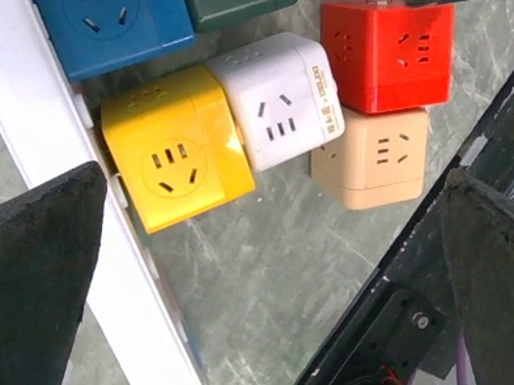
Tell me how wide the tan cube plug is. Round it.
about 7 cm
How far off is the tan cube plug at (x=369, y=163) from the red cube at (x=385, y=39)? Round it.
about 7 cm
